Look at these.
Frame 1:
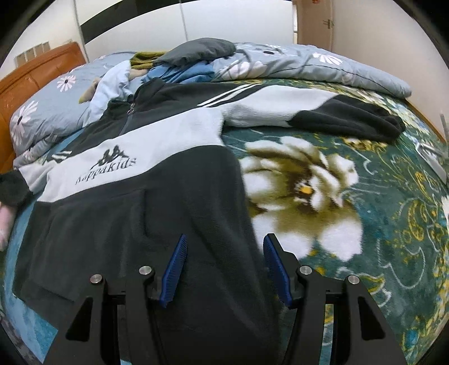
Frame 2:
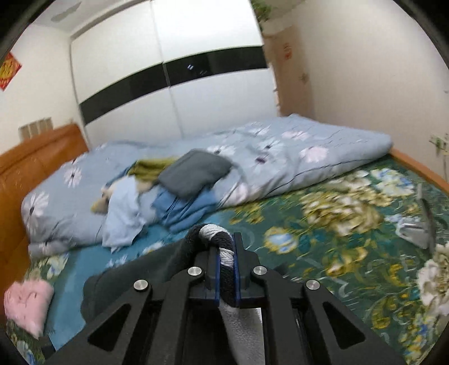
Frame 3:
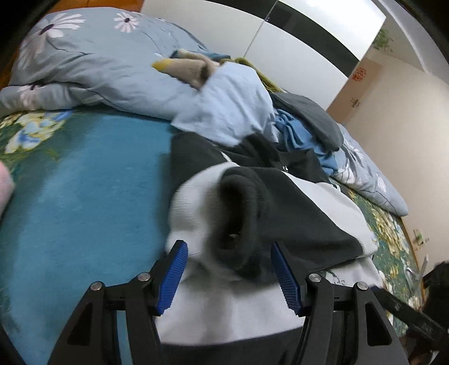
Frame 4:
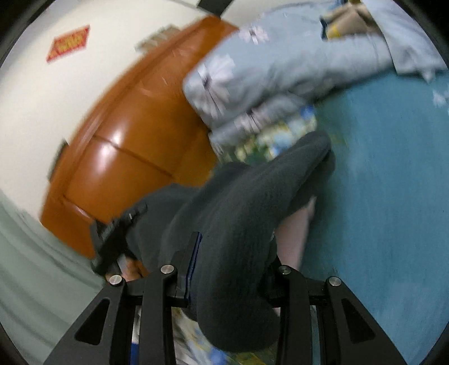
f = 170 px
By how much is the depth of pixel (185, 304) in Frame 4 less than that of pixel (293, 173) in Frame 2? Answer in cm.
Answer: 45.1 cm
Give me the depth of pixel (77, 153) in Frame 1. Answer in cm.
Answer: 27.5 cm
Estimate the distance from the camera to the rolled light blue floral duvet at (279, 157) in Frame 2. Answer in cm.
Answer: 59.0 cm
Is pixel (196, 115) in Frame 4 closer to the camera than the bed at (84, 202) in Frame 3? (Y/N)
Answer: N
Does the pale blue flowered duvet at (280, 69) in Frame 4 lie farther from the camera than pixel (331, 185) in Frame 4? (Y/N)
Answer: Y
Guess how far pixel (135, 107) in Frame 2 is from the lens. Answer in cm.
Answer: 142.6 cm
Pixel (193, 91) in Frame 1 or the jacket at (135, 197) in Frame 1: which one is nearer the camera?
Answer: the jacket at (135, 197) in Frame 1
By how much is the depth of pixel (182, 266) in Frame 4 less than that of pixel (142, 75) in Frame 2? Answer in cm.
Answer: 120.2 cm
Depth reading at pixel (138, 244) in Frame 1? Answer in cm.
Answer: 12.9 cm
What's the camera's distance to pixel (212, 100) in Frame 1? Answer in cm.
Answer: 28.6 cm
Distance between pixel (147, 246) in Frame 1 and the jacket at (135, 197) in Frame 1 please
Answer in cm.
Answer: 5.9 cm
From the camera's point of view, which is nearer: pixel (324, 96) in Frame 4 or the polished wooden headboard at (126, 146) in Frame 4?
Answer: pixel (324, 96) in Frame 4
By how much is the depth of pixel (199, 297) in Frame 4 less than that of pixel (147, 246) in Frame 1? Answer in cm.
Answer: 6.5 cm
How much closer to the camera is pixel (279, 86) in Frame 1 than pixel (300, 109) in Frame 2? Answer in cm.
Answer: 241.4 cm
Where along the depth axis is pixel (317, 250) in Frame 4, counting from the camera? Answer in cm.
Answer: 19.8 cm
